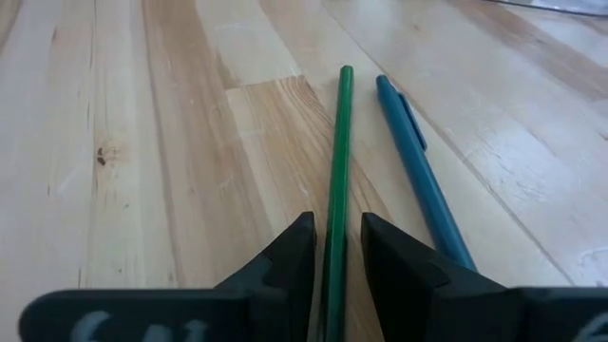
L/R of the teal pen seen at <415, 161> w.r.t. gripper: Right.
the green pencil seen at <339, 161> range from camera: 100 mm.
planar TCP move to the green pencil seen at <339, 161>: 0 mm right, then 25 mm up.
